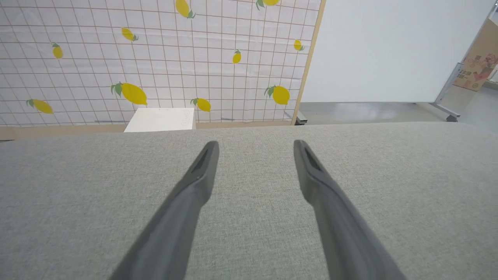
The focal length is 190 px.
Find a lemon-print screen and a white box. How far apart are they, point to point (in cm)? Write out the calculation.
Lemon-print screen: pixel (156, 59), depth ~ 66.7 cm
White box: pixel (161, 119), depth ~ 71.9 cm
Difference across the image ~ 21.2 cm
Depth difference = 71.9 - 66.7 = 5.2 cm
Straight-line distance = sqrt(difference across the image**2 + depth difference**2) = sqrt(21.2**2 + 5.2**2) = 21.8 cm
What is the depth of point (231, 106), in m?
0.831
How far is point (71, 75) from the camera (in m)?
0.644
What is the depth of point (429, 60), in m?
1.106
